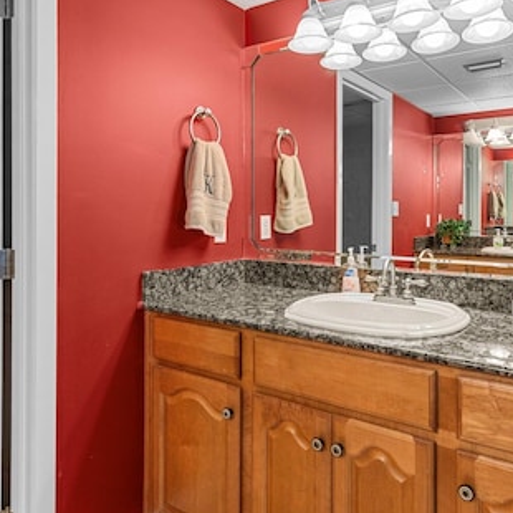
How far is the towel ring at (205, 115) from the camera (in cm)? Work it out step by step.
Endpoints: (197, 106), (197, 138)
Physical span ≈ 13.3 cm
Span in the image = 138 − 106 = 32 px
Focal length ≈ 470 px
Depth = focal length × physical span / span in the image = 470 × 13.3 / 32 = 195.3 cm
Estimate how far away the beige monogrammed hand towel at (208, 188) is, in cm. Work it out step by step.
Endpoints: (208, 140), (208, 235)
Physical span ≈ 38.4 cm
Span in the image = 235 − 140 = 95 px
Depth = focal length × physical span / span in the image = 470 × 38.4 / 95 = 190.0 cm
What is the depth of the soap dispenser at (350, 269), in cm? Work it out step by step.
Endpoints: (351, 247), (351, 292)
Physical span ≈ 17.6 cm
Span in the image = 292 − 247 = 45 px
Depth = focal length × physical span / span in the image = 470 × 17.6 / 45 = 183.8 cm
